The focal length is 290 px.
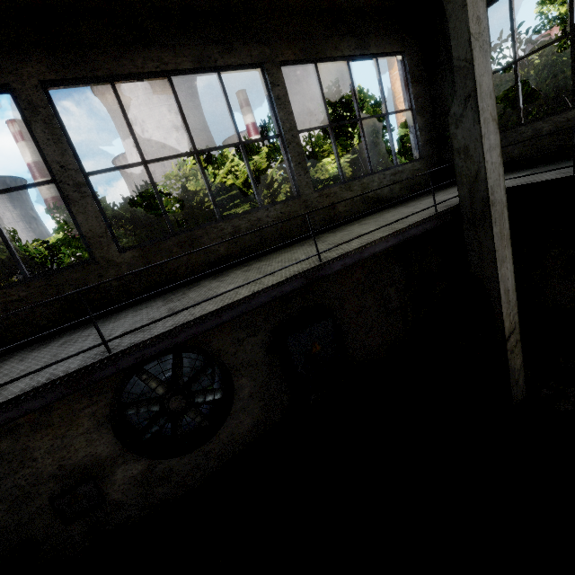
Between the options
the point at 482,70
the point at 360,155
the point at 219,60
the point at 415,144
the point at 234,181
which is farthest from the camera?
the point at 360,155

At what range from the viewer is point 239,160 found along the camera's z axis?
11.0 meters

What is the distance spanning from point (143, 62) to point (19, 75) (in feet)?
5.65

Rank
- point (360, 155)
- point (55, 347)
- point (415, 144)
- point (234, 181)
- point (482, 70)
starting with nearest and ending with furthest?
point (55, 347) < point (482, 70) < point (415, 144) < point (234, 181) < point (360, 155)

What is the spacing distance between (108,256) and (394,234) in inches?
181

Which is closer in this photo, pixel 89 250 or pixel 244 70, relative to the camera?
pixel 89 250

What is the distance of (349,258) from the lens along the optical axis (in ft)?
13.4

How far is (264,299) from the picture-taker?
354 centimetres

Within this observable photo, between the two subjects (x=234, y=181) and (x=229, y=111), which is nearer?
(x=229, y=111)

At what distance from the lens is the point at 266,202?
12.0m

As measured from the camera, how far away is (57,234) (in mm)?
14352

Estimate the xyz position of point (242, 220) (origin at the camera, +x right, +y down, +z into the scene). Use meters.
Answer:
(-0.91, -1.34, 5.75)

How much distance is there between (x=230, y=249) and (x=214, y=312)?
9.07 ft

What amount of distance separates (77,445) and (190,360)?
5318 mm

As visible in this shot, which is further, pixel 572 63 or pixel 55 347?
pixel 572 63

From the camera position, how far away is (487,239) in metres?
4.69

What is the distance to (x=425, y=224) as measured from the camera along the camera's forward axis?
15.5ft

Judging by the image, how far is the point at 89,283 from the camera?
469 centimetres

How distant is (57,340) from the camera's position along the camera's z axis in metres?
4.23

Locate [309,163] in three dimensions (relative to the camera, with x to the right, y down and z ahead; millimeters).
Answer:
(912, -5116, 11906)

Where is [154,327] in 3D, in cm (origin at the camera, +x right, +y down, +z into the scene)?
(-149, 45, 322)

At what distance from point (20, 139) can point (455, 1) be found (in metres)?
84.7

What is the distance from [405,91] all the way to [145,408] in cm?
961
